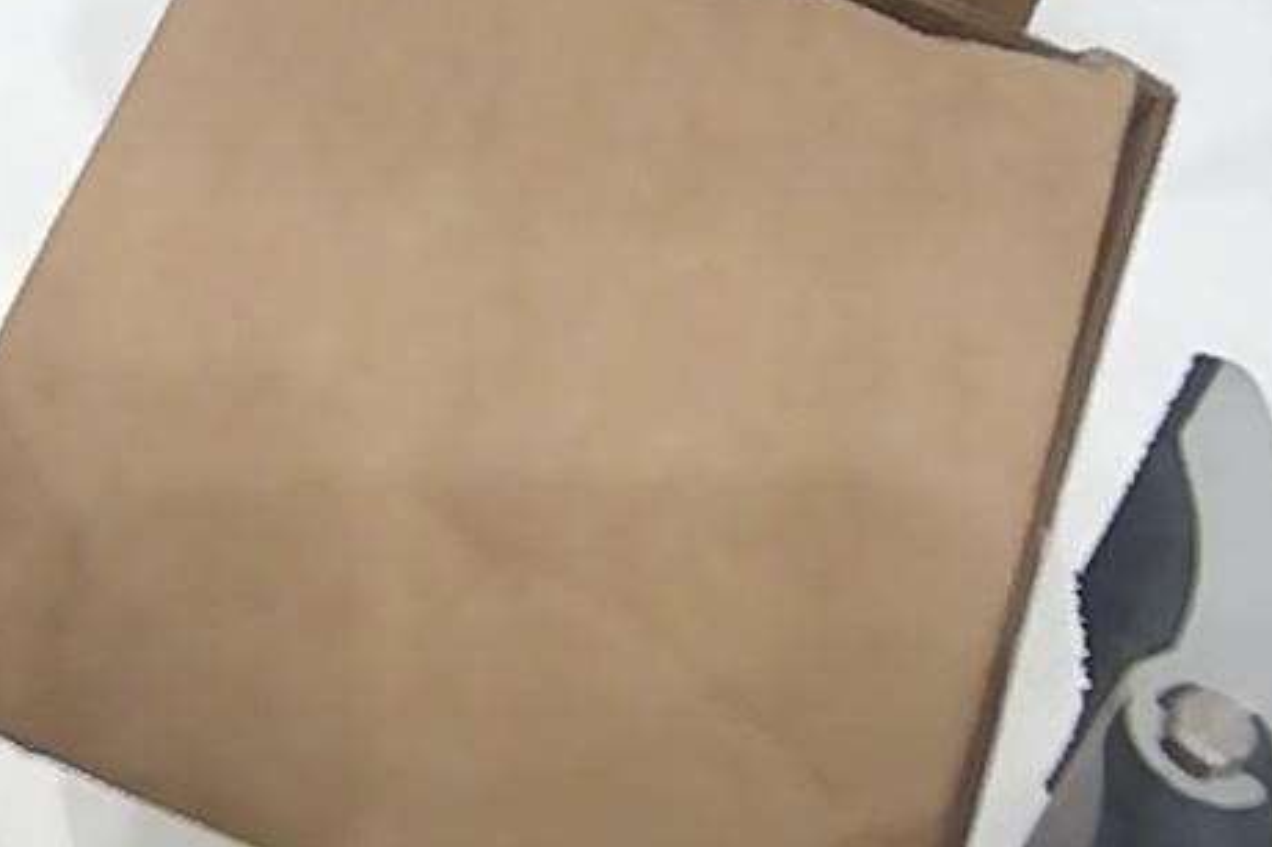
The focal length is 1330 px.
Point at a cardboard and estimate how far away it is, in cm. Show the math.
Pixel: (509, 453)
Opposite edges: (110, 122), (1045, 526)
Size in the image = √((1045 - 110)² + (526 - 122)²) = 1019 px
True size ≈ 8.0 cm
Distance from the camera = focal length × true size / size in the image = 1330 × 8.0 / 1019 = 10.4 cm
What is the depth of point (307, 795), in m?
0.09
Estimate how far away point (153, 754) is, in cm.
9.1
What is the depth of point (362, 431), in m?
0.10
